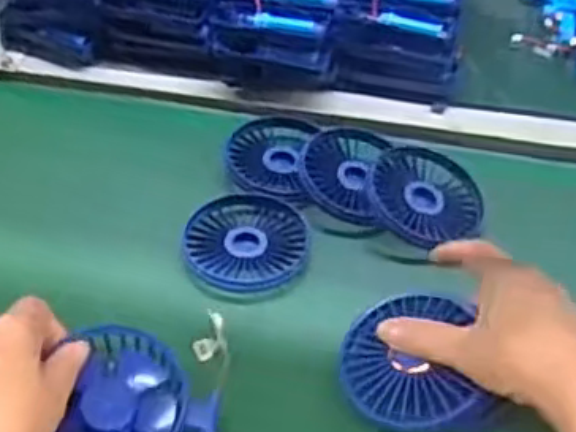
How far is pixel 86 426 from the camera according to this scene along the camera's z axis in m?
0.481

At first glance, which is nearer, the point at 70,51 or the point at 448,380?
the point at 448,380

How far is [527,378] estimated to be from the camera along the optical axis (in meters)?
0.448

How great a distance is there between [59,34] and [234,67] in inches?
6.54

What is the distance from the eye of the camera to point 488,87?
0.717m

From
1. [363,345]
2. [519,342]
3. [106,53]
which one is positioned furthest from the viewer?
[106,53]

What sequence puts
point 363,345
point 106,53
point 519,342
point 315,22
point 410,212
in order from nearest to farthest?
point 519,342, point 363,345, point 410,212, point 315,22, point 106,53

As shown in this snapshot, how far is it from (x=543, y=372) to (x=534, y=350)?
1.2 cm

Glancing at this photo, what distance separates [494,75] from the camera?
0.729m

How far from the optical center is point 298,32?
2.309 feet

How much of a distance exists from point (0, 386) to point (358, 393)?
0.198 metres

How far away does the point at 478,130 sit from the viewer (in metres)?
0.705

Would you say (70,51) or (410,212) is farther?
(70,51)

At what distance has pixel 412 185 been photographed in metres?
0.629

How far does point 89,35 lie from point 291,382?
0.381 meters

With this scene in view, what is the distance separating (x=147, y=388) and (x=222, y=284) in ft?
0.354

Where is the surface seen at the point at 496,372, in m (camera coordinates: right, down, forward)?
(0.105, 0.080, 0.461)

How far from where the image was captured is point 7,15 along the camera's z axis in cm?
76.0

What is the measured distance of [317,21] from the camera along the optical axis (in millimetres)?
710

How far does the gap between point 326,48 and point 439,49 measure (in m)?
0.086

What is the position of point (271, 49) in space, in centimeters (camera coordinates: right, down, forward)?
(-1.4, -13.1, 71.5)

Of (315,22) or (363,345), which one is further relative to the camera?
(315,22)

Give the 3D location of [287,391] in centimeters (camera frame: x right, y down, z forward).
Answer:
(-0.1, 10.9, 55.4)
